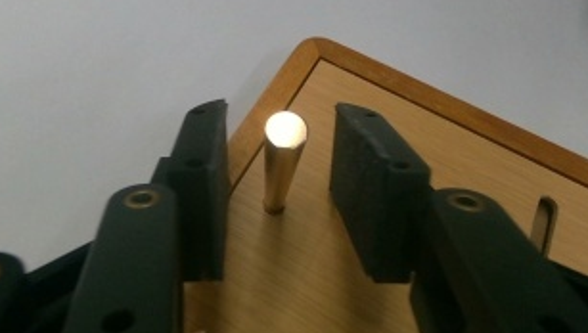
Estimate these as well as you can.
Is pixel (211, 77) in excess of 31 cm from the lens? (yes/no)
No.
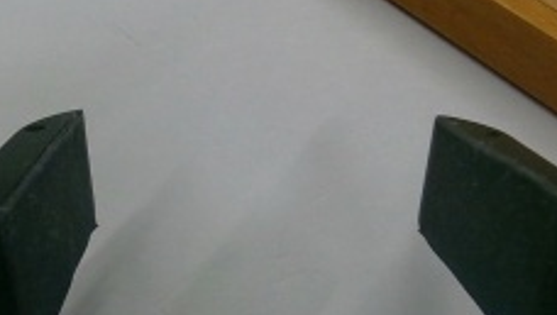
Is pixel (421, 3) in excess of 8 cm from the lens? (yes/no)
Yes.
